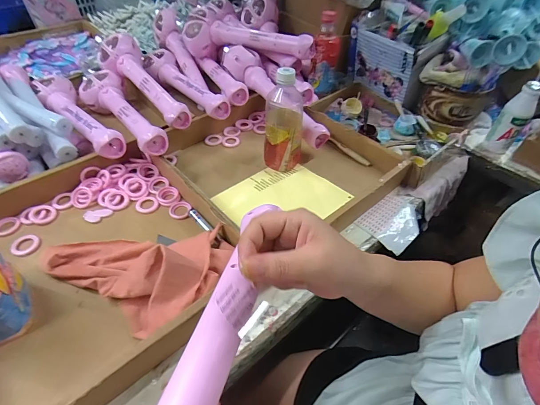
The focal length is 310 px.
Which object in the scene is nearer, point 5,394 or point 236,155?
point 5,394

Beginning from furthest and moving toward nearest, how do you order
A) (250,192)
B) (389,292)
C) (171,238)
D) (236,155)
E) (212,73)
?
(212,73)
(236,155)
(250,192)
(171,238)
(389,292)

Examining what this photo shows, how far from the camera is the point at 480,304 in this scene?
0.28 metres

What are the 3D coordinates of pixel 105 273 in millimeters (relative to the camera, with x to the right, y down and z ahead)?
(-229, 98, 435)

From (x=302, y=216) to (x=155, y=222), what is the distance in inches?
13.39

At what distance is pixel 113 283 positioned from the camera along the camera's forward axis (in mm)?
420

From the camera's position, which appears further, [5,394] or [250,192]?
[250,192]

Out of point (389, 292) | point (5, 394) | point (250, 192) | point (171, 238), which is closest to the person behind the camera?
point (389, 292)

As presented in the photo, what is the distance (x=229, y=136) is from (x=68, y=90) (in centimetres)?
37.5

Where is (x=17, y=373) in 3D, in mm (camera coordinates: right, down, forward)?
(-292, 198, 361)

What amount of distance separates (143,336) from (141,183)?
0.926ft

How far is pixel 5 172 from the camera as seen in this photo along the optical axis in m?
0.51

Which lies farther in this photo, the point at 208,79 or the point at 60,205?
the point at 208,79

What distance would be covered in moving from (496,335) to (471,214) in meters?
0.75

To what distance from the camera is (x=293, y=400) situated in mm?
520

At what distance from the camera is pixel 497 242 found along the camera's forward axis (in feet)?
0.85

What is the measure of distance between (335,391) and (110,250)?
14.62 inches

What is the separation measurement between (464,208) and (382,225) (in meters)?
0.48

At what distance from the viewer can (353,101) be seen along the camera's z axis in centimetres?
75.7

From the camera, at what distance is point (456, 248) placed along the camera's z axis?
2.880 ft

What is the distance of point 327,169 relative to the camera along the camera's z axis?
618 mm

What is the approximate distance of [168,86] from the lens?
75.3 centimetres

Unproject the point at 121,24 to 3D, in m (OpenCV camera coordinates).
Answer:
(-0.465, -0.560, 0.984)
